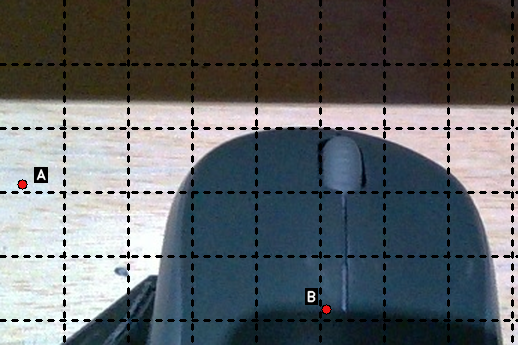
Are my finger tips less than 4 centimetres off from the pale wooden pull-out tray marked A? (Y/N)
N
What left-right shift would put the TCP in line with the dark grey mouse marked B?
1.0 centimetres left
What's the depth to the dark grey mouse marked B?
8.0 centimetres
